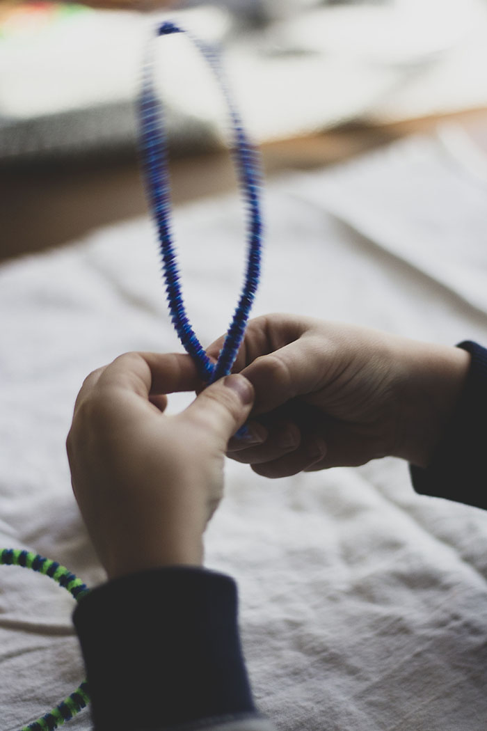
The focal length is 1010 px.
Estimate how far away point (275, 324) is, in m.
0.40
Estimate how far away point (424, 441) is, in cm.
42.3
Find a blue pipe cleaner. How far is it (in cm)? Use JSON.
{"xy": [162, 212], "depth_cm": 34.8}
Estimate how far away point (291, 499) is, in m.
0.43
